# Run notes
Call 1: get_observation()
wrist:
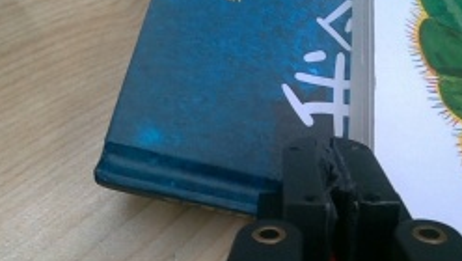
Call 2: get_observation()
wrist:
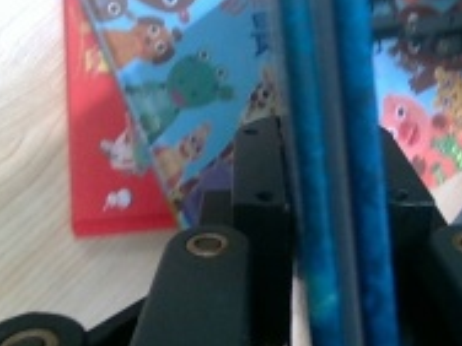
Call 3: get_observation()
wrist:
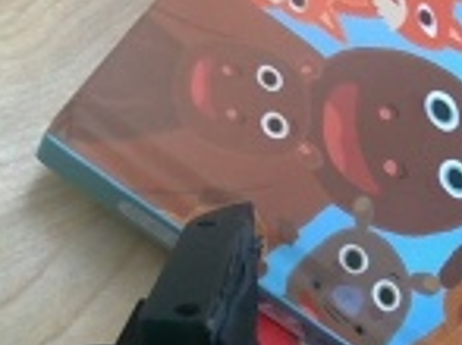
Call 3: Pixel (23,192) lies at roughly 13.2 centimeters from the camera.
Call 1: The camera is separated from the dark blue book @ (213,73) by 12.1 centimeters.
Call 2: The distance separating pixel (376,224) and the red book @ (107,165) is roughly 25.4 centimeters.
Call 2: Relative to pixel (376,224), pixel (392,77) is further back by 30.1 centimeters.
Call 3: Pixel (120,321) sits 13.0 centimeters from the camera.
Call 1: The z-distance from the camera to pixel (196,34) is 12.5 centimeters.
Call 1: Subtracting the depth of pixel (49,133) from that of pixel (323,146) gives -2.5 centimeters.
